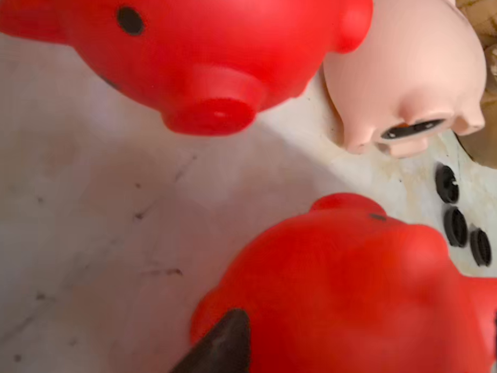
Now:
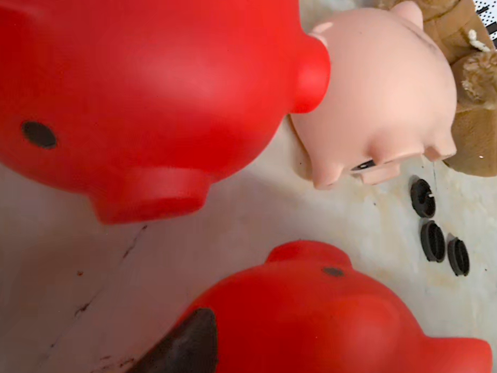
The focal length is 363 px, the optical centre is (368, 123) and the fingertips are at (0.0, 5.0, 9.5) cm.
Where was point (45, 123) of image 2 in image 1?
[137, 9]
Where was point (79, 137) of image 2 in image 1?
[161, 27]
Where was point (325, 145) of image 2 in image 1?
[358, 104]
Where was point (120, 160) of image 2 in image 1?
[191, 54]
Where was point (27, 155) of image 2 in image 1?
[116, 43]
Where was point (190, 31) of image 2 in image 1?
out of view
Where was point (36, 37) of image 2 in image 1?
out of view
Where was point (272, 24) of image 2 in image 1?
out of view
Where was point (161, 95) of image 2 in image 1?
out of view
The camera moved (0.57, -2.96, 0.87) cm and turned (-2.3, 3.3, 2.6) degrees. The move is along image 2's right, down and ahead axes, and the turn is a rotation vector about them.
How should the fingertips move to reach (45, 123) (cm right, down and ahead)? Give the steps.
In image 1: (137, 9)
Lens distortion: small
With the camera's turn undone = (137, 9) rotated by (2.3, -3.3, -2.6) degrees = (97, 0)
Disparity in y = 0 - 123 = -123 px
Pixels from centre = 0 - 123 = -123 px
Depth = (focal length * move down - pixels from centre * move ahead) / disparity = (363 * (-2.96) - (-123) * 0.87) / (-123) = (-1074.48 - (-107.01)) / (-123) = -967.47 / (-123) = 7.9 cm
Right of the camera = (x - centre x) * depth / focal length = (45 - 368) * 7.9 / 363 = -7.0 cm
Down from the camera = (y - centre y) * depth / focal length = (123 - 123) * 7.9 / 363 = 0.0 cm
From the fingertips = (right, down, depth) - fingertips = (-7.0, 0.0, 7.9) - (0.0, 5.0, 9.5) = (-7.0, -5.0, -1.6) cm
If I closed now, would that point be between the fingertips? no
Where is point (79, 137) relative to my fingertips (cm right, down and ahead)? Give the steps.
In image 1: (161, 27)
Lens distortion: small
With the camera's turn undone = (161, 27) rotated by (2.3, -3.3, -2.6) degrees = (125, 18)
Disparity in y = 18 - 137 = -119 px
Pixels from centre = 18 - 123 = -105 px
Depth = (focal length * move down - pixels from centre * move ahead) / disparity = (363 * (-2.96) - (-105) * 0.87) / (-119) = (-1074.48 - (-91.35)) / (-119) = -983.13 / (-119) = 8.3 cm
Right of the camera = (x - centre x) * depth / focal length = (79 - 368) * 8.3 / 363 = -6.6 cm
Down from the camera = (y - centre y) * depth / focal length = (137 - 123) * 8.3 / 363 = 0.3 cm
From the fingertips = (right, down, depth) - fingertips = (-6.6, 0.3, 8.3) - (0.0, 5.0, 9.5) = (-6.6, -4.7, -1.2) cm
If I closed now, would that point be between the fingertips? no
